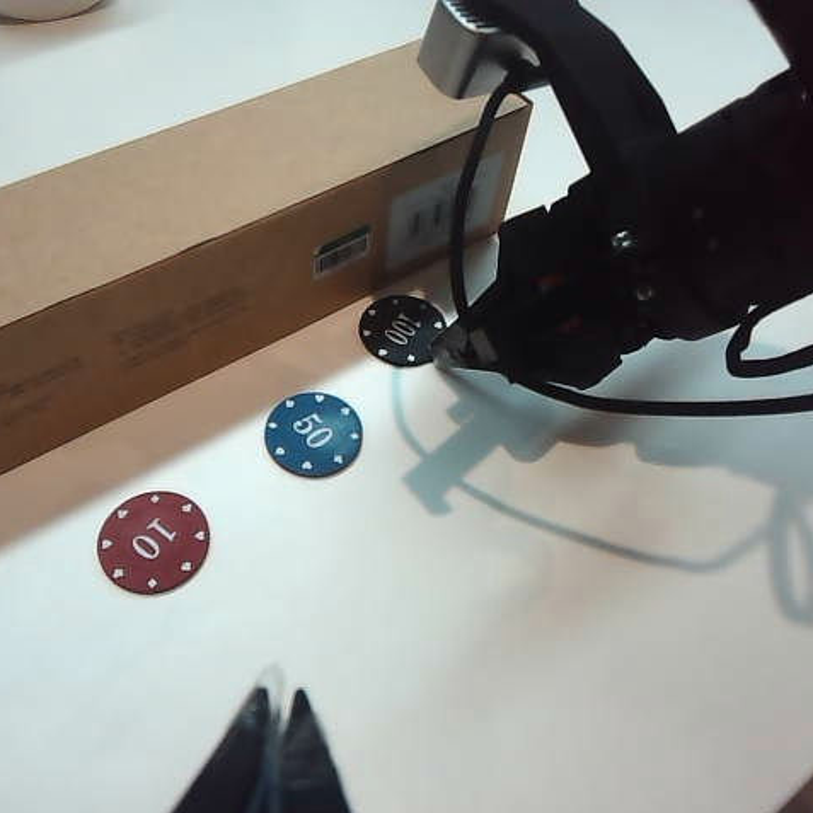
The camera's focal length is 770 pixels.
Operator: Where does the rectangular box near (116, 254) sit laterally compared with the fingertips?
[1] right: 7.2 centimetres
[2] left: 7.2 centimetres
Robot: 2
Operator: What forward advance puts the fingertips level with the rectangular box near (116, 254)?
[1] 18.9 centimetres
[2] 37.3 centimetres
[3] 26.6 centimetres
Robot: 1
